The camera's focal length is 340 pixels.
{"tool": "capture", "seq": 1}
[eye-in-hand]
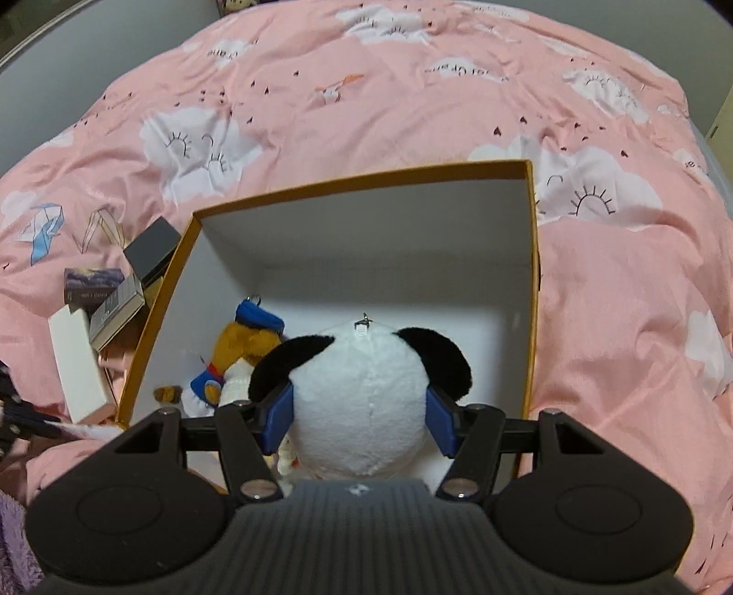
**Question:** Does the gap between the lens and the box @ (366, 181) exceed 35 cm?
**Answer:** No.

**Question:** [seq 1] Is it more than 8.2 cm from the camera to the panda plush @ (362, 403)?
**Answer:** Yes.

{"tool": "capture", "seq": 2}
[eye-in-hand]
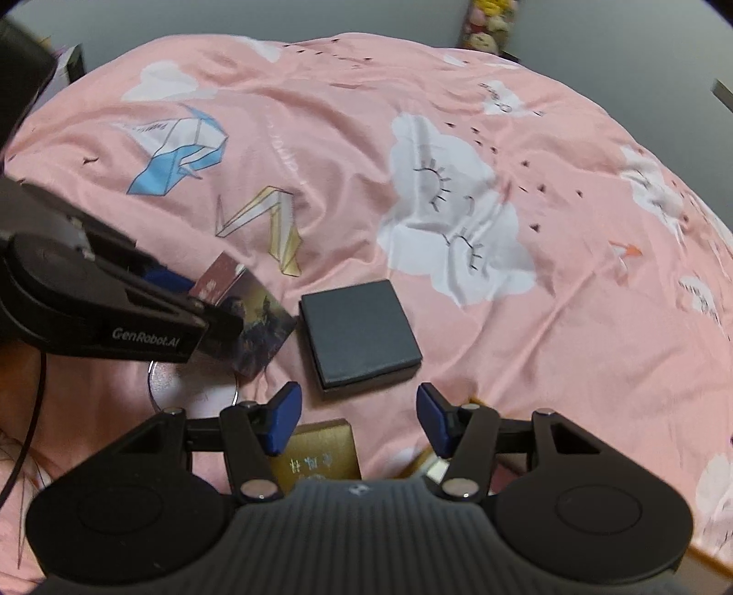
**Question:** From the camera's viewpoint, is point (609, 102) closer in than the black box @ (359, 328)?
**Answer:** No.

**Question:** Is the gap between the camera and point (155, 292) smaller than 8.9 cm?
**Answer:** No.

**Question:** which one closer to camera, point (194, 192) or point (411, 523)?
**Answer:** Point (411, 523).

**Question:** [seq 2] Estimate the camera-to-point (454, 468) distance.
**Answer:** 6 cm.

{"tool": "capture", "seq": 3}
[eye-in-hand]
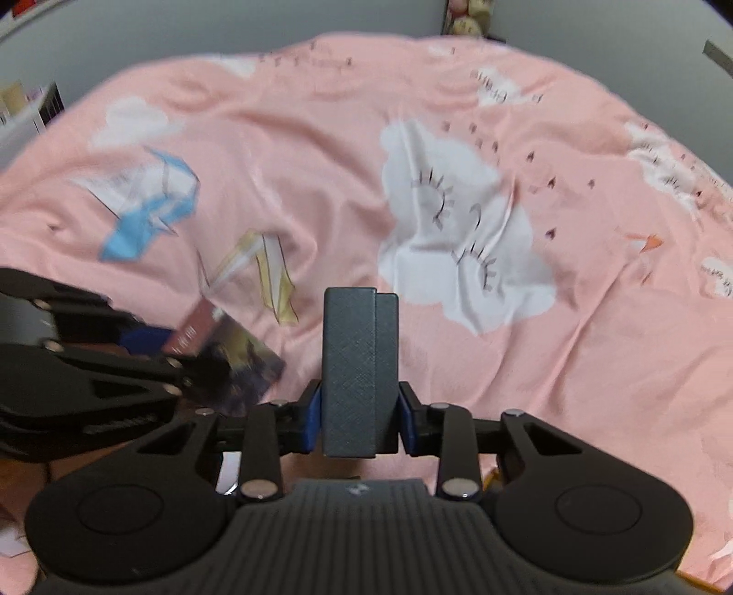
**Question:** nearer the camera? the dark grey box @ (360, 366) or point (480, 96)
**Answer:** The dark grey box @ (360, 366).

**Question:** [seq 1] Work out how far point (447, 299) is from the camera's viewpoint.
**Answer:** 28 cm.

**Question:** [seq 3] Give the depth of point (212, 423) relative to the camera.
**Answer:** 8 cm.

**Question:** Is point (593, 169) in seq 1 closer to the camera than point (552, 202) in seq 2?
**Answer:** Yes.

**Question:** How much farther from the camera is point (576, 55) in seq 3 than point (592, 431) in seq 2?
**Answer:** 97 cm.

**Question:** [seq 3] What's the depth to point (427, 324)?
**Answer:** 29 cm.

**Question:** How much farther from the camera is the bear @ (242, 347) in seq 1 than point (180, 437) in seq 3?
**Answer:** 20 cm.

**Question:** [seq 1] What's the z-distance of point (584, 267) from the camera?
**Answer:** 23 cm.

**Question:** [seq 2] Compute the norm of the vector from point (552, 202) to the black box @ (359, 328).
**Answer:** 34 cm.

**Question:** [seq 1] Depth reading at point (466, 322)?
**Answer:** 27 cm.

